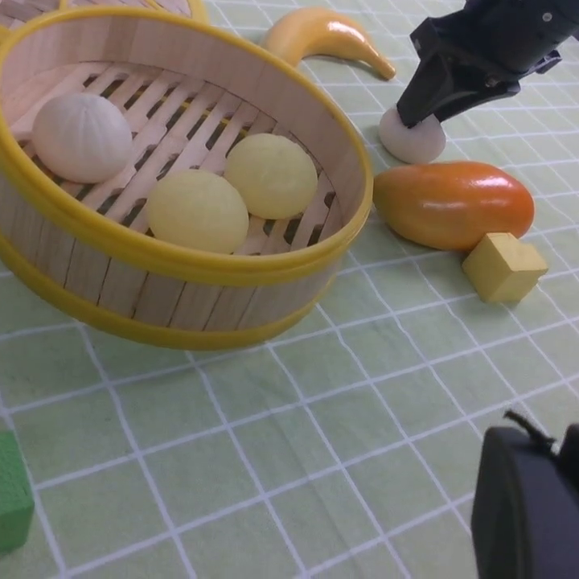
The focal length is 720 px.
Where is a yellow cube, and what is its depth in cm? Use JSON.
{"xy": [503, 264], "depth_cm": 48.6}
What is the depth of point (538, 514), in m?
0.090
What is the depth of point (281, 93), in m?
0.486
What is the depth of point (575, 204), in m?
0.665
